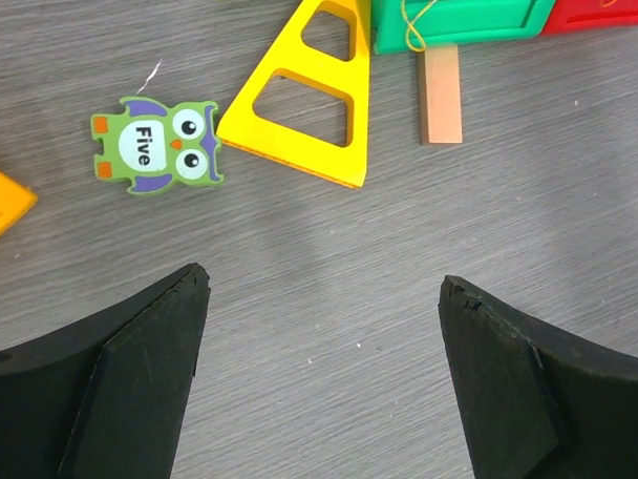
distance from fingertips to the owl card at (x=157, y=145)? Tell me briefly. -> Right now, the owl card at (x=157, y=145) is 15.7 cm from the gripper tips.
